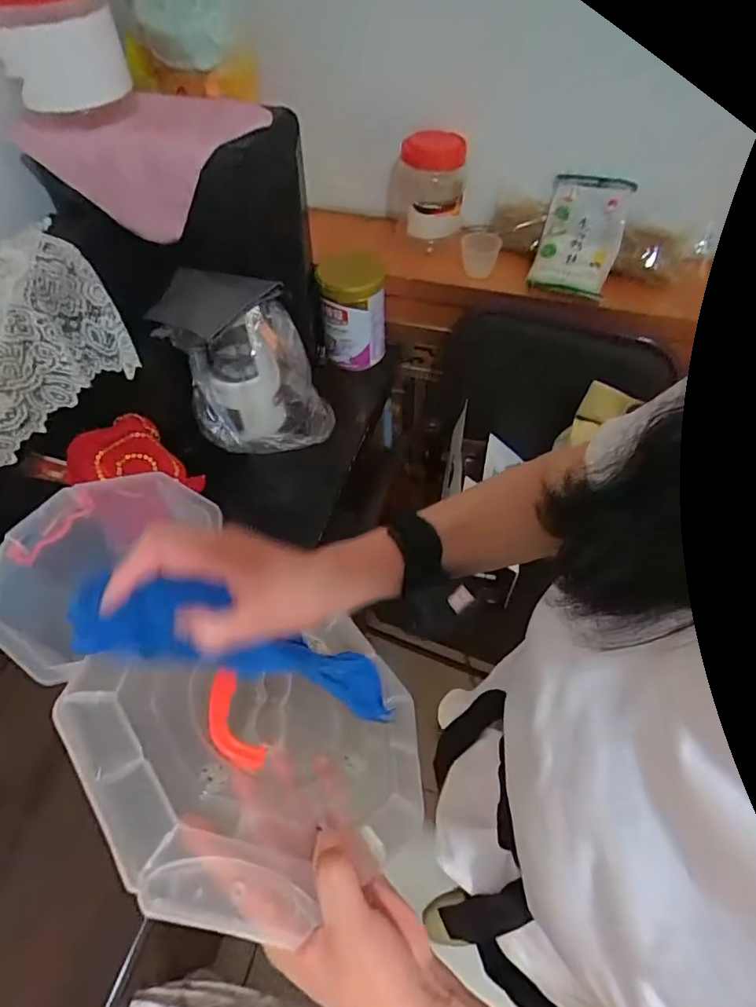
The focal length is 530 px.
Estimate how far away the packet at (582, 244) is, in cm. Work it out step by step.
Edge pixels: (599, 177), (565, 293)
True size: about 24.0 cm
Apparent size = sqrt((599 - 565)^2 + (293 - 177)^2) = 121 px
Depth = focal length * true size / apparent size = 530 * 24.0 / 121 = 105.1 cm
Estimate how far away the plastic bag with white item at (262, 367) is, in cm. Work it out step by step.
Edge pixels: (255, 305), (316, 444)
True size: about 26.1 cm
Apparent size = sqrt((316 - 255)^2 + (444 - 305)^2) = 152 px
Depth = focal length * true size / apparent size = 530 * 26.1 / 152 = 91.0 cm
